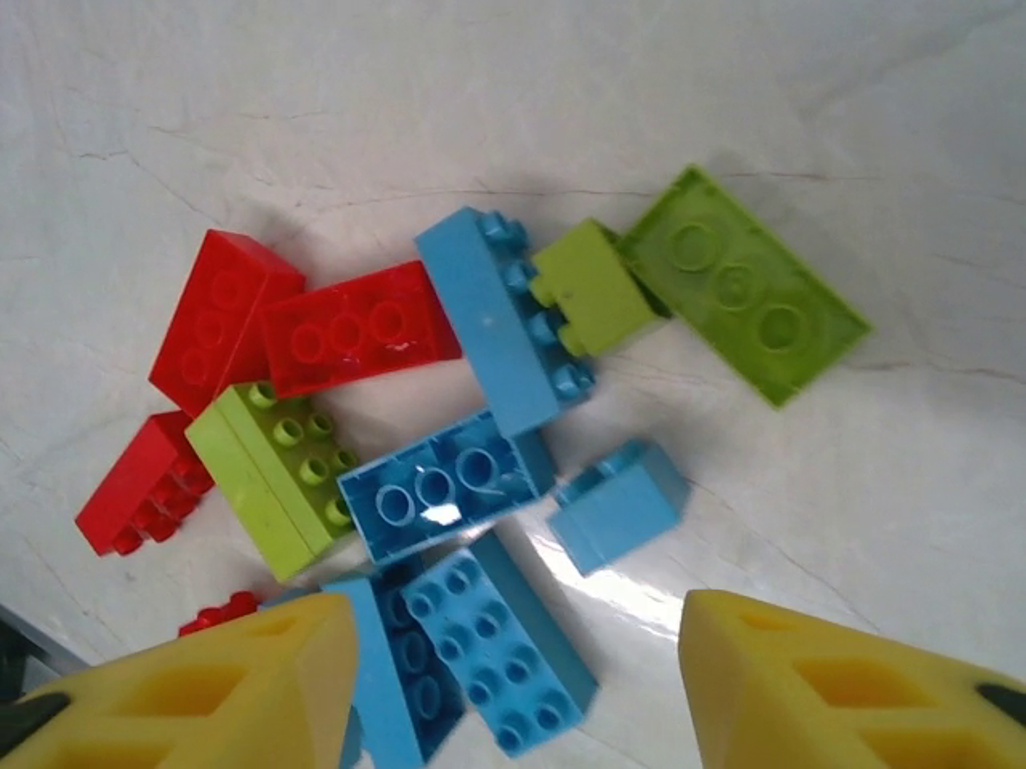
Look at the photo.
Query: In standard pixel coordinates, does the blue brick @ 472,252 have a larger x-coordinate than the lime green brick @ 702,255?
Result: no
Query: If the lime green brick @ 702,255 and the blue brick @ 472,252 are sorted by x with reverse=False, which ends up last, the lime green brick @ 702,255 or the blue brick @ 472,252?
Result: the lime green brick
